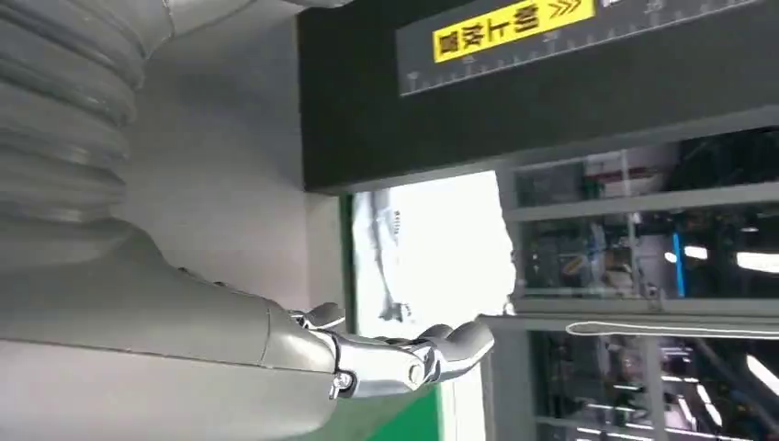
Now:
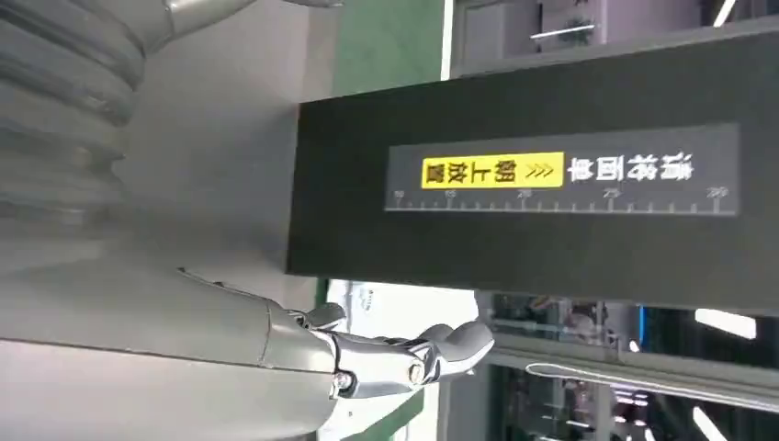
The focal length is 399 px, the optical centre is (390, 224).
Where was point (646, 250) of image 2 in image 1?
[704, 57]
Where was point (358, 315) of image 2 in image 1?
[387, 241]
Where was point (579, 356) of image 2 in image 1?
[620, 311]
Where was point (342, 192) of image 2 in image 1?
[352, 92]
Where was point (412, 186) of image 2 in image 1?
[426, 64]
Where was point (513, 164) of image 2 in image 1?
[533, 9]
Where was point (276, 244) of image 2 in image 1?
[292, 156]
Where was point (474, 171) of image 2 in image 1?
[491, 28]
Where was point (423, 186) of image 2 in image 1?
[438, 59]
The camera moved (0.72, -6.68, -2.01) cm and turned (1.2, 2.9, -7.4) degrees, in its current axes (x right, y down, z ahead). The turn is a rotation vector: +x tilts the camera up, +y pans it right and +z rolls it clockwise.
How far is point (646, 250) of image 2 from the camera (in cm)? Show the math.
Match in image 1: (704, 57)
Lens distortion: small
Corrected for the turn = (704, 57) rotated by (-1.2, -2.9, 7.4) degrees = (688, 111)
Shift in y = 111 - 250 = -139 px
Pixels from centre = 111 - 224 = -113 px
Depth = (focal length * move down - pixels from centre * move ahead) / shift = (399 * (-6.68) - (-113) * (-2.01)) / (-139) = (-2665.32 - 227.13) / (-139) = -2892.45 / (-139) = 20.8 cm
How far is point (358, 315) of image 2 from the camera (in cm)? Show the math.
Match in image 1: (387, 241)
Lens distortion: small
Corrected for the turn = (387, 241) rotated by (-1.2, -2.9, 7.4) degrees = (364, 248)
Shift in y = 248 - 315 = -67 px
Pixels from centre = 248 - 224 = 24 px
Depth = (focal length * move down - pixels from centre * move ahead) / shift = (399 * (-6.68) - 24 * (-2.01)) / (-67) = (-2665.32 - (-48.24)) / (-67) = -2617.08 / (-67) = 39.1 cm
